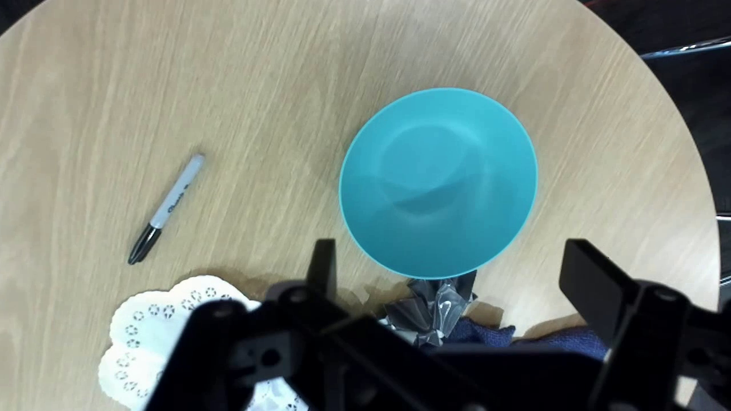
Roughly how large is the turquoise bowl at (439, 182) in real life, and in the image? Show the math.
Physical size ≈ 17.7 cm
Opposite edges: (373, 260), (502, 106)
Apparent size = √((502 − 373)² + (260 − 106)²) = 201 px
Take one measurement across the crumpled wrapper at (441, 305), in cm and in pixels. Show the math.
Physical size ≈ 6.5 cm
Opposite edges: (409, 283), (460, 318)
Apparent size = √((460 − 409)² + (318 − 283)²) = 62 px
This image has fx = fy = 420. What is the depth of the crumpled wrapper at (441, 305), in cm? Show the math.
Depth = focal length × physical size ÷ apparent size = 420 × 6.5 ÷ 62 = 44.0 cm
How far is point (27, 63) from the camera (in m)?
0.338
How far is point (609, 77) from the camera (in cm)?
42.8
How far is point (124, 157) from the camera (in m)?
0.376
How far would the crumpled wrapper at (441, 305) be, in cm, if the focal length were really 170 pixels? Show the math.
Depth = focal length × physical size ÷ apparent size = 170 × 6.5 ÷ 62 = 17.8 cm
